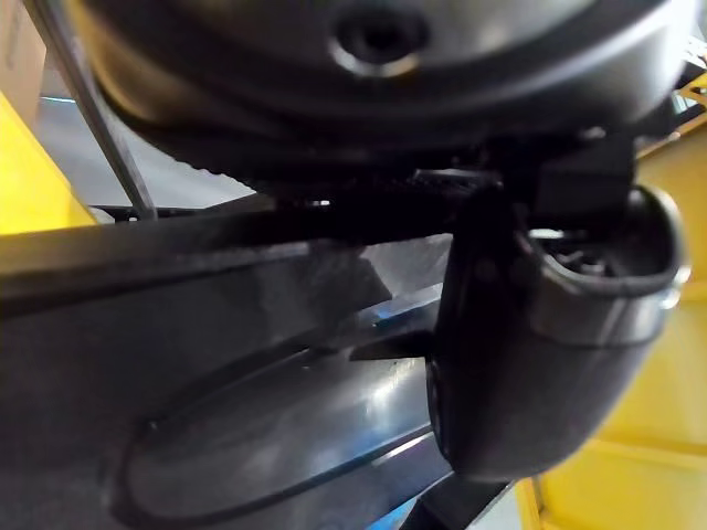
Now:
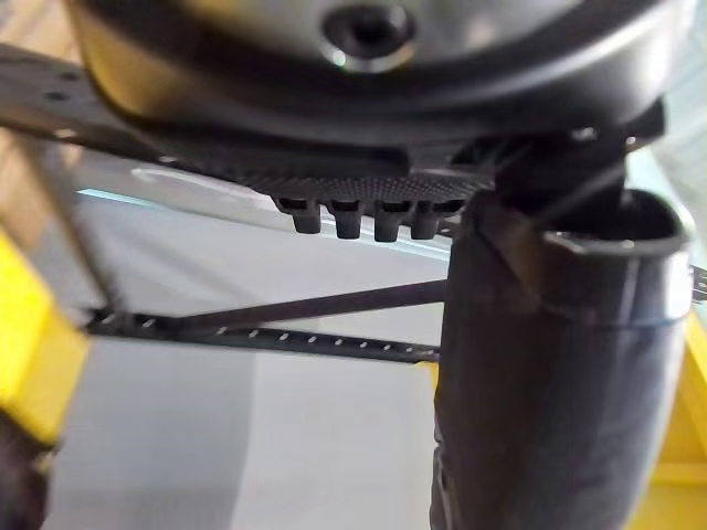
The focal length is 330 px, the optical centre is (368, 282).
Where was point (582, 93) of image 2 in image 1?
on the gripper
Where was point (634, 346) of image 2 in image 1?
on the gripper
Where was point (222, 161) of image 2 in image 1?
on the gripper
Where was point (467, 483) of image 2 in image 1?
on the gripper
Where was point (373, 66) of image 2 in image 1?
moved
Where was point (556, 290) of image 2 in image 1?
on the gripper
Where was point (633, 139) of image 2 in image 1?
on the gripper
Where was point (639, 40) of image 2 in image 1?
on the gripper
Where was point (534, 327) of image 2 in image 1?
on the gripper
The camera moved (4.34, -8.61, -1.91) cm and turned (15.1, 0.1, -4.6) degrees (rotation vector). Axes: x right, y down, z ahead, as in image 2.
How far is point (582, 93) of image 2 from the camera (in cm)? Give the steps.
Same point in image 1: it moves with the camera, so can't triangulate
Depth ≈ 4.2 cm
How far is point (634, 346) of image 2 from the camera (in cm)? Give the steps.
Same point in image 1: it moves with the camera, so can't triangulate
Depth ≈ 4.3 cm
